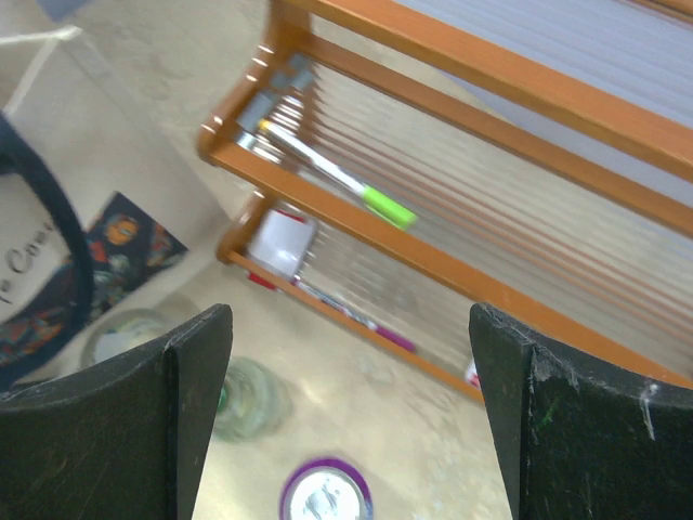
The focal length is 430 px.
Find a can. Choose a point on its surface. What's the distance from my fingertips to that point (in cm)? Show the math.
Where the fingertips would meet: at (350, 310), depth ≈ 15.0 cm
Can: at (326, 490), depth ≈ 29.0 cm
Ahead = object depth − fingertip depth = 29.0 − 15.0 = 14.0 cm
Right of the fingertips ≈ -1.8 cm
Down from the fingertips ≈ 13.8 cm
Total distance = √(ahead² + right² + down²) = √(14.0² + (-1.8)² + 13.8²) = 19.7 cm
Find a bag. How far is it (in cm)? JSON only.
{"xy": [109, 179], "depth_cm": 29.8}
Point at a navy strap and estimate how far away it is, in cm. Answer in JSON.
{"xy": [20, 159], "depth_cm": 21.5}
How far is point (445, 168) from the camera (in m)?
0.505
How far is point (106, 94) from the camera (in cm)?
26.4
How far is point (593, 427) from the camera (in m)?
0.072
